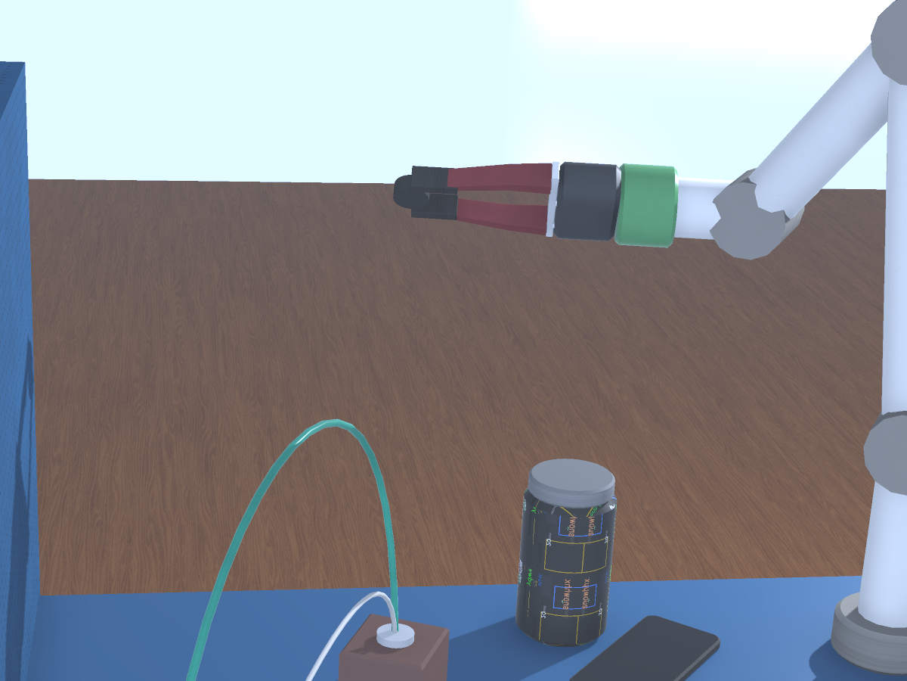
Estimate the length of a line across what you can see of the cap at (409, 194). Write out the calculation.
Actual span ≈ 3.3 cm
Edge pixels: (395, 180), (421, 207)
Span in pixels = sqrt((421 - 395)^2 + (207 - 180)^2) = 37 px
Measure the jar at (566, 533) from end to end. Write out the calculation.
Actual span ≈ 15.0 cm
Edge pixels: (557, 646), (573, 459)
Span in pixels = sqrt((573 - 557)^2 + (646 - 459)^2) = 188 px
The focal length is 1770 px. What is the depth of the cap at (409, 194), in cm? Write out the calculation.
Depth = focal length * actual span / span in pixels = 1770 * 3.3 / 37 = 157.9 cm
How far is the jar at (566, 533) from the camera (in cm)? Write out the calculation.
Depth = focal length * actual span / span in pixels = 1770 * 15.0 / 188 = 141.2 cm
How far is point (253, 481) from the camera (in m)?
3.487
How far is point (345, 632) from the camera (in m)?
1.425
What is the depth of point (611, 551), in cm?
141.4
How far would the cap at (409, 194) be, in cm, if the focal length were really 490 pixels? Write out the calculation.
Depth = focal length * actual span / span in pixels = 490 * 3.3 / 37 = 43.7 cm
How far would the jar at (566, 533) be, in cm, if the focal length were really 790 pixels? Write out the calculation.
Depth = focal length * actual span / span in pixels = 790 * 15.0 / 188 = 63.0 cm
